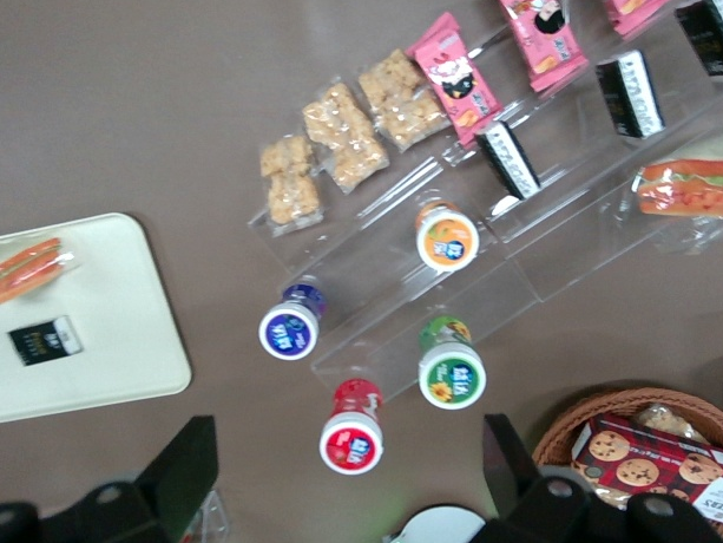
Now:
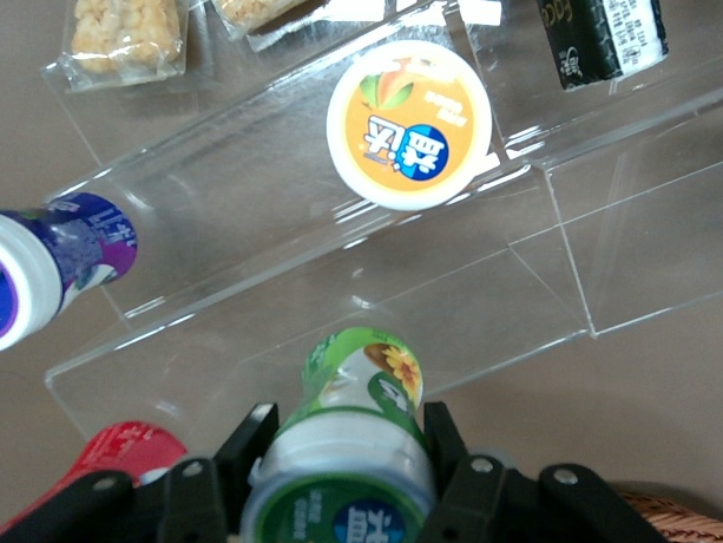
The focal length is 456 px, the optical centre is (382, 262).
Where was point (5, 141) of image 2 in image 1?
[224, 261]
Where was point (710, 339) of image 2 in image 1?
[634, 287]
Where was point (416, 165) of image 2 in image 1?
[453, 255]
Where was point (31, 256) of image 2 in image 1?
[310, 316]
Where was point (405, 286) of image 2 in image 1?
[456, 297]
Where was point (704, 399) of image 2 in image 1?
[641, 323]
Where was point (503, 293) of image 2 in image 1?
[498, 292]
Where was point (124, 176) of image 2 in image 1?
[289, 266]
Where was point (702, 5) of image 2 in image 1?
[577, 118]
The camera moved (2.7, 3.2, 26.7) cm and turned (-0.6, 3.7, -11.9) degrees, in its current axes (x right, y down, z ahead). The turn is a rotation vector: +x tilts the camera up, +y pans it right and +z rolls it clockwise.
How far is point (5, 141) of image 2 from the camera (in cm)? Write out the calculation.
In image 1: (224, 261)
Lens distortion: small
Without the rotation = (224, 261) rotated by (0.6, -3.7, 11.9) degrees = (195, 220)
Shift in x = 195 - 5 = 190 px
Pixels from centre = 195 - 382 = -187 px
Depth = (focal length * move right - pixels from centre * move ahead) / shift = (456 * 2.7 - (-187) * 26.7) / 190 = (1231.2 - (-4992.9)) / 190 = 6224.1 / 190 = 32.8 cm
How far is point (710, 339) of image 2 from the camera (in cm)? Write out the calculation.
In image 1: (634, 287)
Lens distortion: small
Without the rotation = (634, 287) rotated by (0.6, -3.7, 11.9) degrees = (587, 328)
Shift in x = 587 - 710 = -123 px
Pixels from centre = 587 - 382 = 205 px
Depth = (focal length * move right - pixels from centre * move ahead) / shift = (456 * 2.7 - 205 * 26.7) / (-123) = (1231.2 - 5473.5) / (-123) = -4242.3 / (-123) = 34.5 cm
